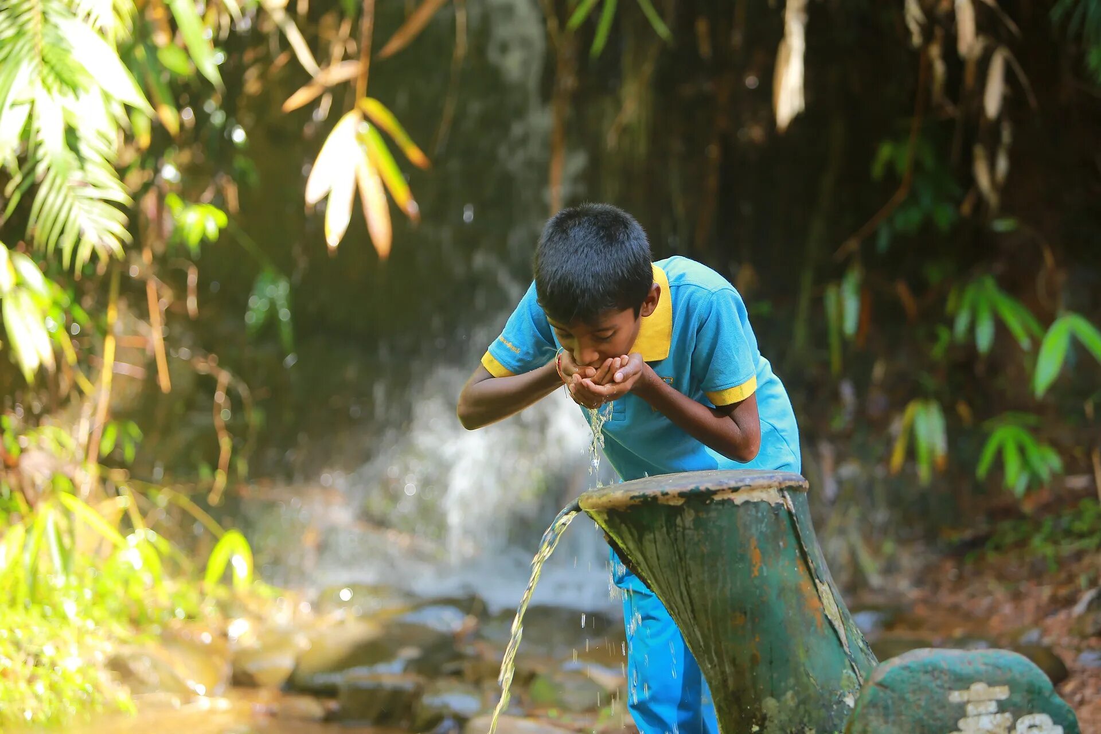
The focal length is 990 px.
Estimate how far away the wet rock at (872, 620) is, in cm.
488.3
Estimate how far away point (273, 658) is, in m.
4.52
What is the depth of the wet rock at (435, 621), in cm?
507.0
